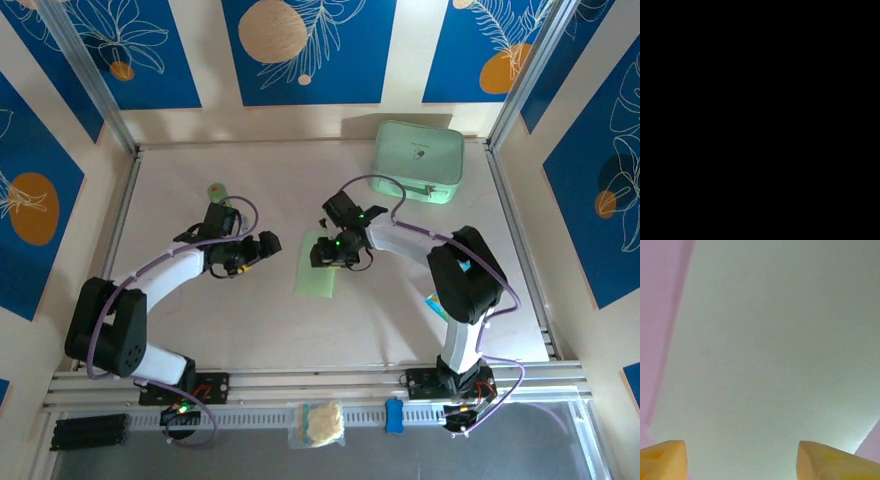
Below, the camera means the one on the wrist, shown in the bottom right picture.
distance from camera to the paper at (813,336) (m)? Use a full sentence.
Seen from the camera, the paper at (813,336) lies at a depth of 0.116 meters.
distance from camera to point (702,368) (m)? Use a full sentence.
Seen from the camera, point (702,368) lies at a depth of 0.142 meters.
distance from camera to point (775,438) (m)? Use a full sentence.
Seen from the camera, point (775,438) lies at a depth of 0.138 meters.
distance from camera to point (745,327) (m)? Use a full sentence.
Seen from the camera, point (745,327) lies at a depth of 0.126 meters.
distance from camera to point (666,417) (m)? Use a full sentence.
Seen from the camera, point (666,417) lies at a depth of 0.164 meters.
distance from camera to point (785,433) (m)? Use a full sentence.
Seen from the camera, point (785,433) lies at a depth of 0.135 meters.
